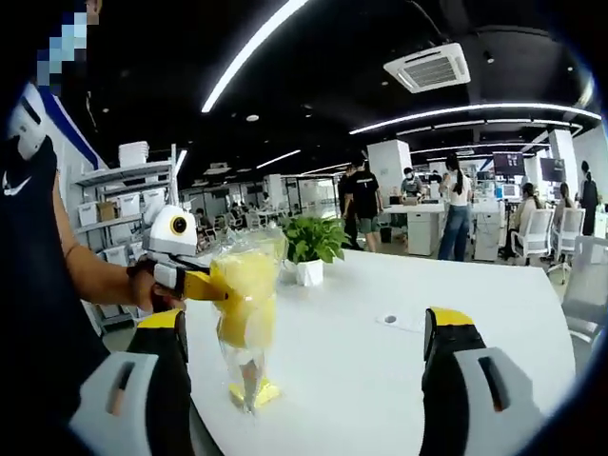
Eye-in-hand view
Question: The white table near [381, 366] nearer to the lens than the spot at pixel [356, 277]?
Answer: yes

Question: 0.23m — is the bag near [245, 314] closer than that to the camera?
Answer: yes

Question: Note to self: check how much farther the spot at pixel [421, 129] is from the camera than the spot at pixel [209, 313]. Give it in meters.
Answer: around 3.08m

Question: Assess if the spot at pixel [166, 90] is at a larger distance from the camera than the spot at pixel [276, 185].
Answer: no

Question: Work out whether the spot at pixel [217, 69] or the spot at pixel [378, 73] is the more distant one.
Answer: the spot at pixel [378, 73]

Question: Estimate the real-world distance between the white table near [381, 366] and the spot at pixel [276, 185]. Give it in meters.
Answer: around 5.65m

